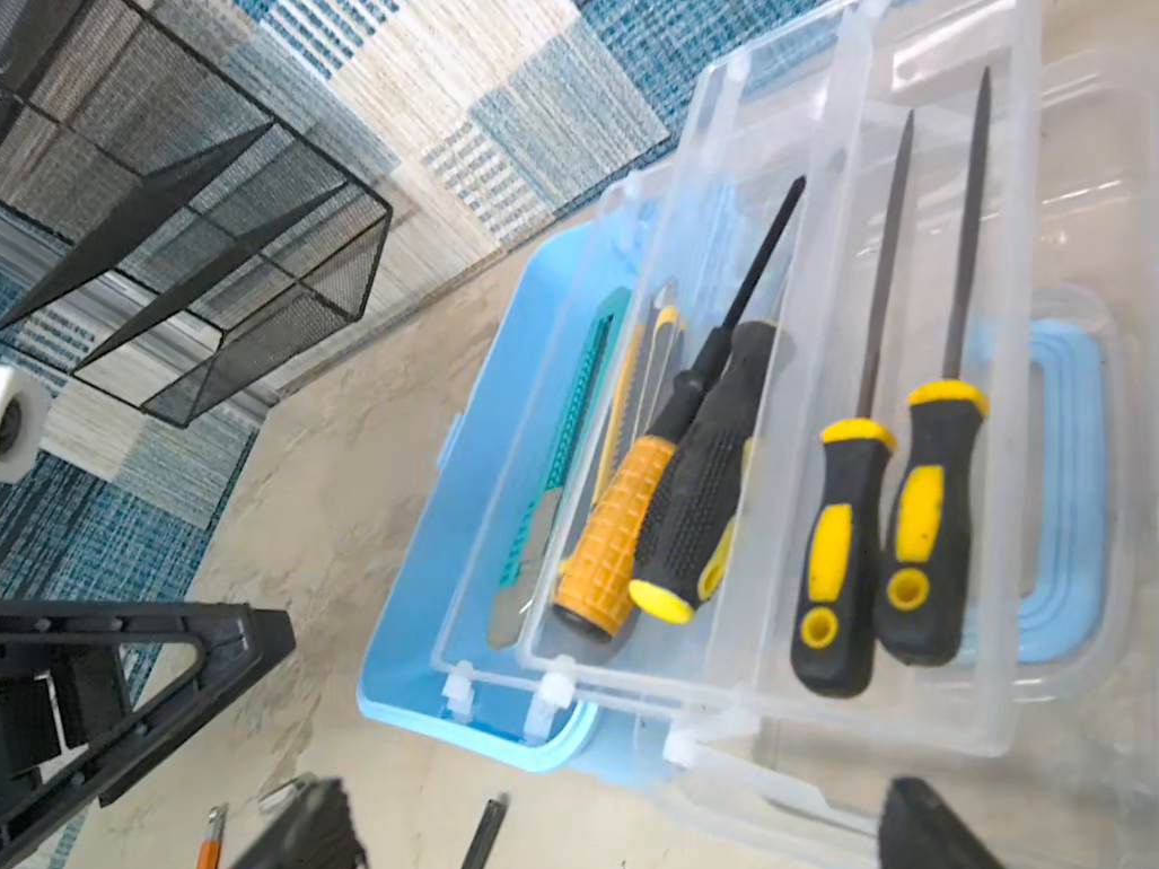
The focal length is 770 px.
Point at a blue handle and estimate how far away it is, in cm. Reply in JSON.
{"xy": [1068, 481], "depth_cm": 26.4}
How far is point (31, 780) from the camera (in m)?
0.185
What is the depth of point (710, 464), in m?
0.199
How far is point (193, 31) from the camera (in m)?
0.612
